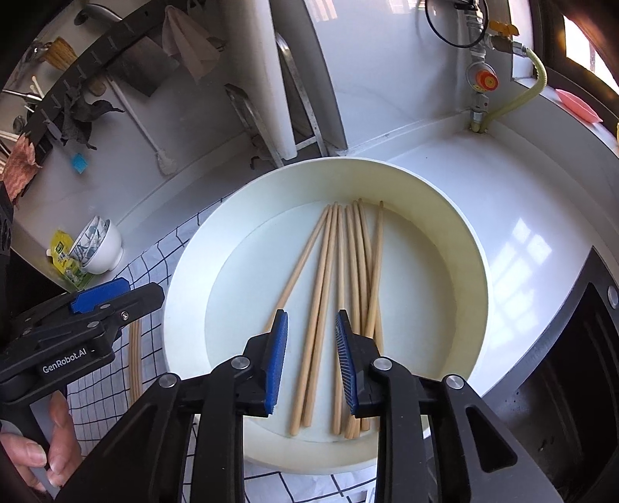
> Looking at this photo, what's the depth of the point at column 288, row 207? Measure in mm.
approximately 297 mm
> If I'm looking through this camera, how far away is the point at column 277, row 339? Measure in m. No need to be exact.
approximately 0.09 m
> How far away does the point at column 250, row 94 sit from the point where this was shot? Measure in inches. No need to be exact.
approximately 9 in
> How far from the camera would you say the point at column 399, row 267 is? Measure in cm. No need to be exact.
approximately 22 cm
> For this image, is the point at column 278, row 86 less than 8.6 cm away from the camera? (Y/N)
N
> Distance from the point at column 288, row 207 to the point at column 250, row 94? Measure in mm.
approximately 161 mm
